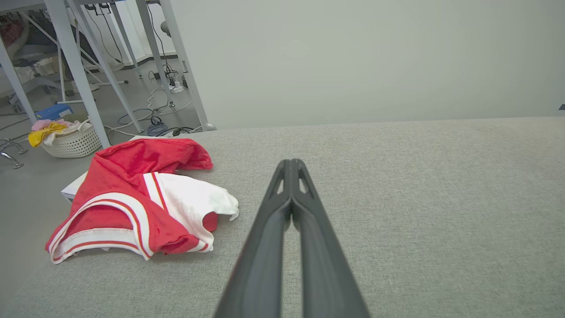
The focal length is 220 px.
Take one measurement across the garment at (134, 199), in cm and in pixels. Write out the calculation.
Actual span ≈ 21.7 cm
Opposite edges: (72, 202), (232, 196)
Apparent span = √((232 − 72)² + (202 − 196)²) = 160 px
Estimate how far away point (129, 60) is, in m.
2.497
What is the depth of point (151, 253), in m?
0.221
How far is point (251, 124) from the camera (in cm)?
73.4
